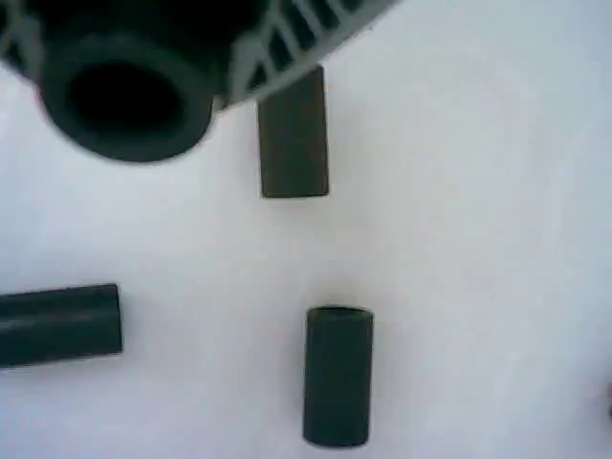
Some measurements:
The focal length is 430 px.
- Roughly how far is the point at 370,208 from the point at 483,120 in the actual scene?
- 8.9 centimeters
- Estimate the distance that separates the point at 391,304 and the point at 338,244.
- 4.8 centimeters
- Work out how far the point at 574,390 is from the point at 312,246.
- 16.9 centimeters
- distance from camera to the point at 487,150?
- 26.8 centimeters
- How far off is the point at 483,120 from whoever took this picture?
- 27.1 centimeters
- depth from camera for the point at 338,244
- 26.9 centimeters
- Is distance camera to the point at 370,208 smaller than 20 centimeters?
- no
